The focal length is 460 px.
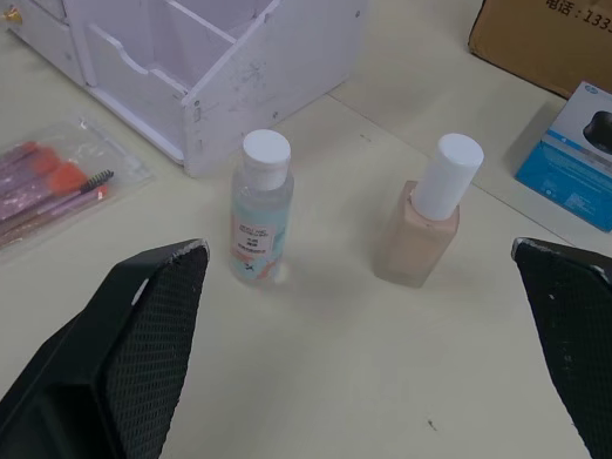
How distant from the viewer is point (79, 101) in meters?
0.358

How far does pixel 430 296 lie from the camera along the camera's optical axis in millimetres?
293

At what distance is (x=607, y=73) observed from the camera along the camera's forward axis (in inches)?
16.23

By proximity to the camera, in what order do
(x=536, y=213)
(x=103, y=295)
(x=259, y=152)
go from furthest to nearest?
(x=536, y=213)
(x=259, y=152)
(x=103, y=295)

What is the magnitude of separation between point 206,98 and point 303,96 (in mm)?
112

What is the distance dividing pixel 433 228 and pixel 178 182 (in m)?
0.176

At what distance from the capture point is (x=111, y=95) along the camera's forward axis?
1.135 ft

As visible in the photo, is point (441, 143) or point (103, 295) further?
point (441, 143)

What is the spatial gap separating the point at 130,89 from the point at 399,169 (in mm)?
205

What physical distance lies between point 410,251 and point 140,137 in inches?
8.43

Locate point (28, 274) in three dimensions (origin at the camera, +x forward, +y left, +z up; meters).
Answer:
(0.266, 0.156, -0.025)

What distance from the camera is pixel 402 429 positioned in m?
0.243

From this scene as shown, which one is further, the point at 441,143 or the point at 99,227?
the point at 99,227

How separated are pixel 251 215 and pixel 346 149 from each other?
0.158 meters

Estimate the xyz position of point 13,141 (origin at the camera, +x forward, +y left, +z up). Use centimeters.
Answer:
(32.4, 20.2, 6.1)

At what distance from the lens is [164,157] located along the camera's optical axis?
33.6 centimetres

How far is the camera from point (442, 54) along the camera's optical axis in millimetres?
475

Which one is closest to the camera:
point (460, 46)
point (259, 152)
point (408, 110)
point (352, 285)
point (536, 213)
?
point (259, 152)

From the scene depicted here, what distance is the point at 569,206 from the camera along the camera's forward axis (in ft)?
1.151

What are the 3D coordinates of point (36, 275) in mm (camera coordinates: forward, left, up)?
(266, 151, -26)

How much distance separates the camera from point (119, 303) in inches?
2.74

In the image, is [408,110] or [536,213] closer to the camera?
[536,213]

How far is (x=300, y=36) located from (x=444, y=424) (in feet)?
0.862
